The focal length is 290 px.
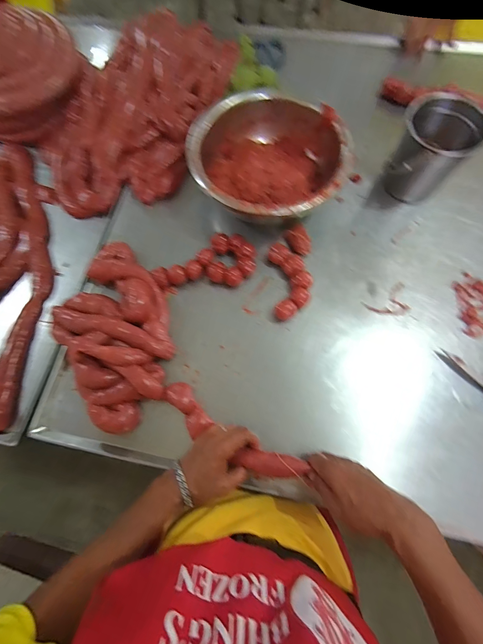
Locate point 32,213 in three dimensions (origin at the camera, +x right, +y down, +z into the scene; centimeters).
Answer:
(-44.0, -22.9, 60.6)

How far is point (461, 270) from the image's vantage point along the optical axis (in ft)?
1.748

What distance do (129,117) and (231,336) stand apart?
1.643 ft

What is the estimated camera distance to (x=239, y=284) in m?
0.539

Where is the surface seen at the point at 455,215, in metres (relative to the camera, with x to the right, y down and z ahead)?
(0.427, -0.212, 0.580)

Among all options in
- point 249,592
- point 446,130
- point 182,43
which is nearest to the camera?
point 249,592

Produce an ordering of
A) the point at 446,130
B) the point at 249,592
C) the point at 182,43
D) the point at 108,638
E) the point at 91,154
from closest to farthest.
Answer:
1. the point at 108,638
2. the point at 249,592
3. the point at 446,130
4. the point at 91,154
5. the point at 182,43

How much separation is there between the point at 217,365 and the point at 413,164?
49.9 centimetres

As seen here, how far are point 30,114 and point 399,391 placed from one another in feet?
2.960

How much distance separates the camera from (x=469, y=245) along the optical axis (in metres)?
0.548

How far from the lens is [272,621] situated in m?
0.222

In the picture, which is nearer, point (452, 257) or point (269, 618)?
point (269, 618)

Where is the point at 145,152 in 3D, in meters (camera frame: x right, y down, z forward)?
(-0.203, -0.359, 0.609)

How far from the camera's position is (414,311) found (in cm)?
51.6

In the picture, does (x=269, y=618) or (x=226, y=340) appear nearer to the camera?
(x=269, y=618)

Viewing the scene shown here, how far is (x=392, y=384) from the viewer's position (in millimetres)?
491

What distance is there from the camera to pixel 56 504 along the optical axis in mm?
1285

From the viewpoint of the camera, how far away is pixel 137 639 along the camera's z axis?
20.4cm

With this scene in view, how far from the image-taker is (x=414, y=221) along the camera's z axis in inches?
22.96

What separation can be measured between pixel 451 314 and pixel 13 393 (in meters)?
0.771

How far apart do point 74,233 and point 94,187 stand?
0.343 feet

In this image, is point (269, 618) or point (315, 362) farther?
point (315, 362)

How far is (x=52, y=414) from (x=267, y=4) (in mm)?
2370
